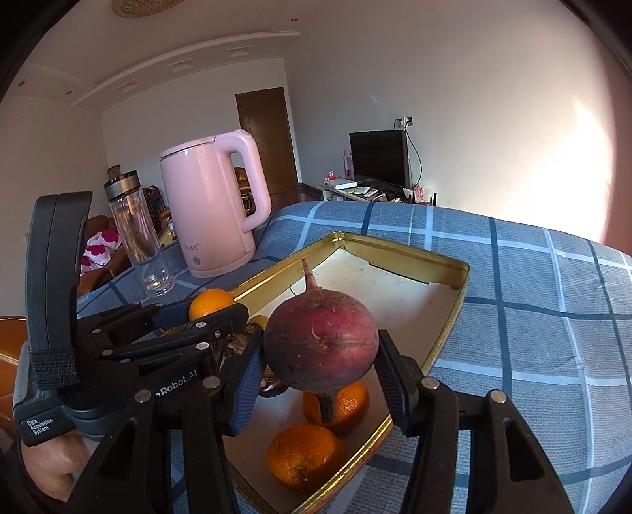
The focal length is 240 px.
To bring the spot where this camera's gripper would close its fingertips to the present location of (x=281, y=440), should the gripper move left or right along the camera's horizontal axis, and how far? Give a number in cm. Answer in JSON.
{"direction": "left", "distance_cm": 2.3}

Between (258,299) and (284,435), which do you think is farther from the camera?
(258,299)

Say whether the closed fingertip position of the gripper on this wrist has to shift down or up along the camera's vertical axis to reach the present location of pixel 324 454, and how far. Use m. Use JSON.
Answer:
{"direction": "down", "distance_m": 0.062}

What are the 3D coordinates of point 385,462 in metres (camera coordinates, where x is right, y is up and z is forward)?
(0.046, -0.132, 0.126)

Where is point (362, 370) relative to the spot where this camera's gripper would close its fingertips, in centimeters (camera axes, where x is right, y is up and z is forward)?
(1.7, -0.4, -3.5)

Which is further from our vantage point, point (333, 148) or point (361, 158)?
point (333, 148)

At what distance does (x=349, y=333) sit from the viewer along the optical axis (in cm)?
9.3

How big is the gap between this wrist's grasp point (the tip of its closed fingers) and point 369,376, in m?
0.09

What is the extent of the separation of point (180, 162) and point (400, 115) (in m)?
1.82

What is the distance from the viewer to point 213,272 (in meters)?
0.38

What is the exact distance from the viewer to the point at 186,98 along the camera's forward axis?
9.400 feet

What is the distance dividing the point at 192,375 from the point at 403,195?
1755 mm

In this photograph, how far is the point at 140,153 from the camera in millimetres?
2901

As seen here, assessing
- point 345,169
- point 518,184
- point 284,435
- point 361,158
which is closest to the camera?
point 284,435

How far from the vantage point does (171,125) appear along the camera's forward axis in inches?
117.03

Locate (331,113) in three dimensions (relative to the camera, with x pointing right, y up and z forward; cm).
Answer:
(15.5, 191.0, 247.6)

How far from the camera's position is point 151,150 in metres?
2.99

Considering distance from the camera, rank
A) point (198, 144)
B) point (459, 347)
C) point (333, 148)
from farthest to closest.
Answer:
point (333, 148), point (198, 144), point (459, 347)

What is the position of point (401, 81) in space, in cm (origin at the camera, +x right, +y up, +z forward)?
(61.9, 143.8, 133.5)

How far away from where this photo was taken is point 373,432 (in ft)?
0.37

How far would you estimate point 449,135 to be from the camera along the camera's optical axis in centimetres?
120.3

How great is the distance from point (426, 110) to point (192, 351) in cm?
181.8

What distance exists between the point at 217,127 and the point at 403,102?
331.1cm

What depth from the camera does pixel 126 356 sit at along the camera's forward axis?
0.293ft

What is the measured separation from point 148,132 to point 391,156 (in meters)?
3.91

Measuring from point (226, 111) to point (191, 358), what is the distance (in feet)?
14.89

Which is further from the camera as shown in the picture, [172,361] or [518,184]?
[518,184]
